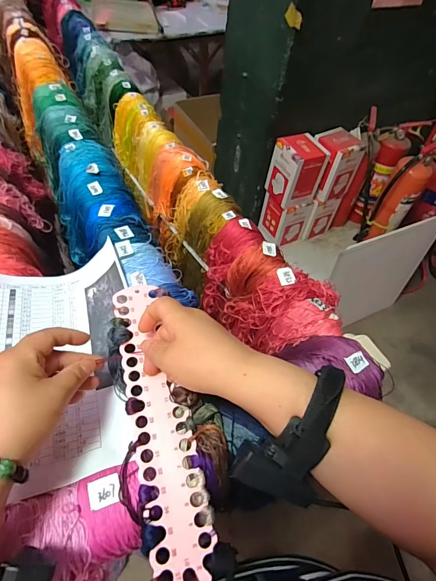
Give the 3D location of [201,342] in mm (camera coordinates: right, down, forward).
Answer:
(-14, 46, 300)

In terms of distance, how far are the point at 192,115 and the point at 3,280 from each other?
1577 millimetres

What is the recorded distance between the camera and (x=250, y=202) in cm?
154.1

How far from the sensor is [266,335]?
55.0cm

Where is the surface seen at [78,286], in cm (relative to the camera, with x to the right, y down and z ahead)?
(-20.2, -0.6, 49.7)

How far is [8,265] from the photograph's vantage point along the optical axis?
1.685 feet

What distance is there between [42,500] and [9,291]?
27.7cm

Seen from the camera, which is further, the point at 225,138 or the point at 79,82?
the point at 225,138

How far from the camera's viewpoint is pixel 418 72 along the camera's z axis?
4.373 feet

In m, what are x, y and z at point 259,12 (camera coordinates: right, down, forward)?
(0.133, -0.888, 1.094)

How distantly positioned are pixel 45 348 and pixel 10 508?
140 mm

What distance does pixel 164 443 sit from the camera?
1.088 feet

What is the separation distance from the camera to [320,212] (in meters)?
1.452

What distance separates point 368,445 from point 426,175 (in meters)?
1.355

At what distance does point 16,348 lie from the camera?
29.6cm

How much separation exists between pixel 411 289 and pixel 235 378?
1826 millimetres

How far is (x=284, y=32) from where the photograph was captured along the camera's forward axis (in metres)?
1.027

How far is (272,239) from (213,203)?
2.808ft

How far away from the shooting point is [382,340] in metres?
1.678

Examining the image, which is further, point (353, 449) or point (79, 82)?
point (79, 82)

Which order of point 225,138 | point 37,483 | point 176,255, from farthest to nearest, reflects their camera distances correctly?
point 225,138 → point 176,255 → point 37,483

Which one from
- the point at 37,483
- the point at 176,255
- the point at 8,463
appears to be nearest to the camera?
the point at 8,463

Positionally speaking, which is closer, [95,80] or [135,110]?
[135,110]
